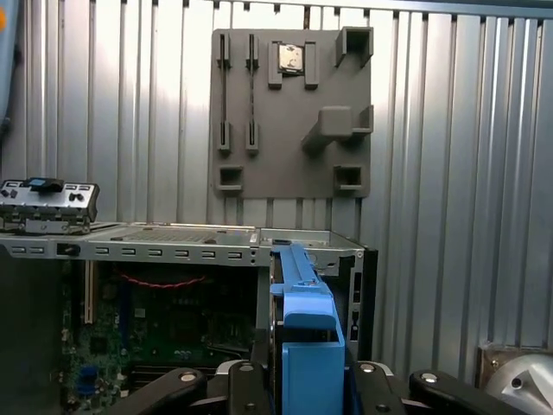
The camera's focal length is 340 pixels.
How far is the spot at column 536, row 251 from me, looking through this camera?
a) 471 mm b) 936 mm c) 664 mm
a
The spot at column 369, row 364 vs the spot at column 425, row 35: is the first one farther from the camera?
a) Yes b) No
b
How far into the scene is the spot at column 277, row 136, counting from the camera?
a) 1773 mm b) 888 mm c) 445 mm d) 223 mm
c
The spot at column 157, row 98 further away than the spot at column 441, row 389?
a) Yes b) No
a
